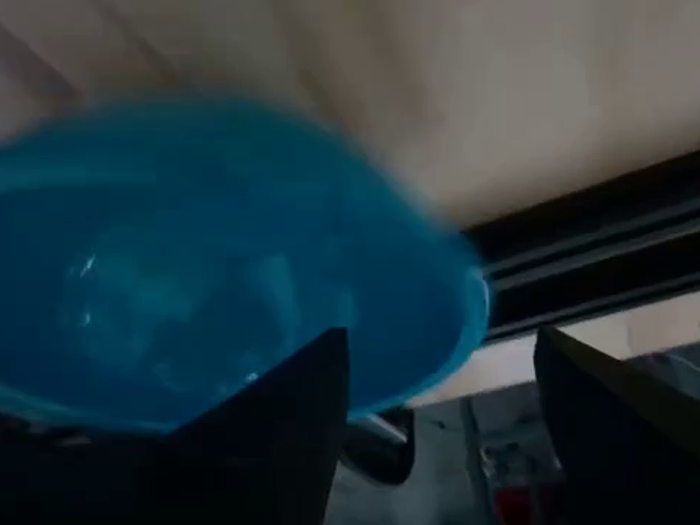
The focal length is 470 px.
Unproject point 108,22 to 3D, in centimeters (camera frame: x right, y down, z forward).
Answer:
(-6.2, -6.2, 12.9)

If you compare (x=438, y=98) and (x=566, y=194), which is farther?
(x=566, y=194)

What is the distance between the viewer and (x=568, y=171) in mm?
169

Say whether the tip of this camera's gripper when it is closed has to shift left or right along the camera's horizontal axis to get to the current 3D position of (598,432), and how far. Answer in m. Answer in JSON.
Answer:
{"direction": "right", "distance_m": 0.020}

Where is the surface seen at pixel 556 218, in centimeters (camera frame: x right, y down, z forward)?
(8.1, -1.7, 17.9)

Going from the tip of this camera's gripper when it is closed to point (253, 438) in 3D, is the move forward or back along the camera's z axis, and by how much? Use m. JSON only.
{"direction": "back", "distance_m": 0.047}

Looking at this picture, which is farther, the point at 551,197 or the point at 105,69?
the point at 551,197

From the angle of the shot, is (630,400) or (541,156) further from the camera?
(541,156)

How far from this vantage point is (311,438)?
0.077 m

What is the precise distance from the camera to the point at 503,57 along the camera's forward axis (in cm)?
13.4

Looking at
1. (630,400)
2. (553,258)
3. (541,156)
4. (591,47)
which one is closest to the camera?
(630,400)

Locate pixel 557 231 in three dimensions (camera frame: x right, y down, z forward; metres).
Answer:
(0.080, -0.012, 0.177)

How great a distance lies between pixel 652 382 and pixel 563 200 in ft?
0.396

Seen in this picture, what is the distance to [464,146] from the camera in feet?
0.529

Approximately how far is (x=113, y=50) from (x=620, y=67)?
0.145 meters

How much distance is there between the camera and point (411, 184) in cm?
17.6

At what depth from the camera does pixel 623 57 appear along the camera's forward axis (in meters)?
0.133

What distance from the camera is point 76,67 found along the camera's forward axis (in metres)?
0.139

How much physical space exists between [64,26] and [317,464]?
4.99 inches

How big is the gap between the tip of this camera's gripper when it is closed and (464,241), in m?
0.097

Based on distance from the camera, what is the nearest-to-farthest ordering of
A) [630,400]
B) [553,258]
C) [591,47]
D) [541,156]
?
1. [630,400]
2. [591,47]
3. [541,156]
4. [553,258]

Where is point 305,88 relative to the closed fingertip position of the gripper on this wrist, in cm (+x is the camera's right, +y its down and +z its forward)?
(-3.4, -7.1, 3.6)

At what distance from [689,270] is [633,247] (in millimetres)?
40

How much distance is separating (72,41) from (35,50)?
0.011m

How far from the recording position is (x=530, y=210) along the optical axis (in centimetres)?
18.4

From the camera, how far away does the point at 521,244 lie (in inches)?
7.19

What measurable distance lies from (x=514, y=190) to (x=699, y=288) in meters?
0.100
